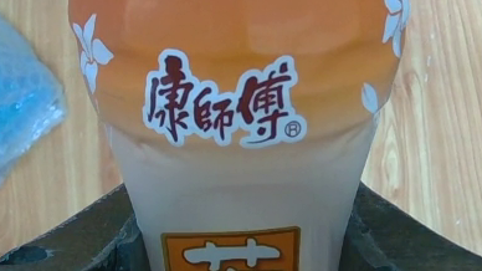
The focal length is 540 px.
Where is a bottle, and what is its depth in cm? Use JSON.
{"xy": [240, 4], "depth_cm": 6.7}
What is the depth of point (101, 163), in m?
0.375
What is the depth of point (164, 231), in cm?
7.9
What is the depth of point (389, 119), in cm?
34.6
